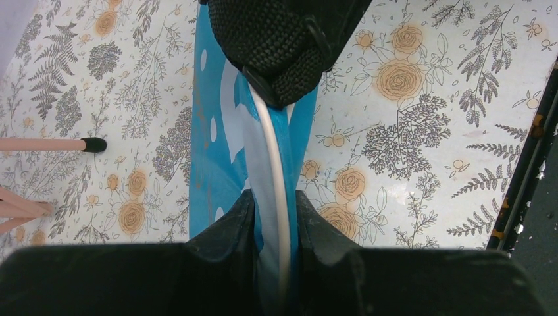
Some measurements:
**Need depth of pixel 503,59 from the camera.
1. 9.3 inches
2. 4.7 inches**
1.

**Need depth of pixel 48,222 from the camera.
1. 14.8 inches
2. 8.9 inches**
1.

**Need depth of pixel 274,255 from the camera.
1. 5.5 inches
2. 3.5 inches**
2.

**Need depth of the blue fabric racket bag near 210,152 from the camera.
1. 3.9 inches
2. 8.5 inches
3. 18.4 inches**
2.

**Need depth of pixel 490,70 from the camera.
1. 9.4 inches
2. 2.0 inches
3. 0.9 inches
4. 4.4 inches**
1.

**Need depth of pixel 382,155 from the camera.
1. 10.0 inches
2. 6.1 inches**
1.

